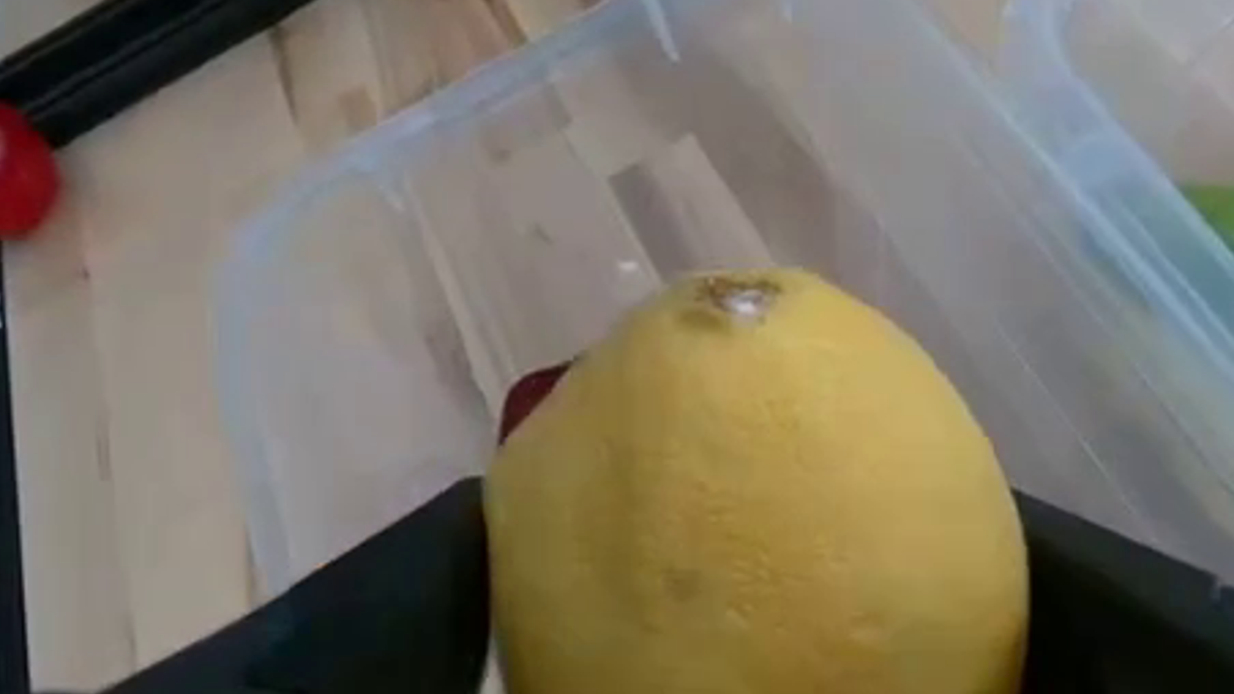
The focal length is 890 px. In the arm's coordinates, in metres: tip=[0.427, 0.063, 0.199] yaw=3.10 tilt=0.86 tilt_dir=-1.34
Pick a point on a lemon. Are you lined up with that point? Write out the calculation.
Lemon: pixel (749, 607)
Going straight down, the gripper lands at: (743, 516)
Offset right in the image ≈ 0.006 m
Offset up in the image ≈ -0.017 m
Image right, in the arm's axes = (cos(yaw), sin(yaw)) = (cos(3.10), sin(3.10)) = (-0.999, 0.042)
Image up, in the arm's axes = (-sin(yaw), cos(yaw)) = (-0.042, -0.999)
Move = offset right × image right + offset up × image up = 0.006 × (-0.999, 0.042) + (-0.017) × (-0.042, -0.999) = (-0.005, 0.017) m
Goal = tip + move = (0.427, 0.063) + (-0.005, 0.017) = (0.422, 0.080) m
Distance to move = √((-0.005)² + 0.017²) = 0.018 m
Lined up (within 0.02 m)? 0.018 < 0.02, so yes
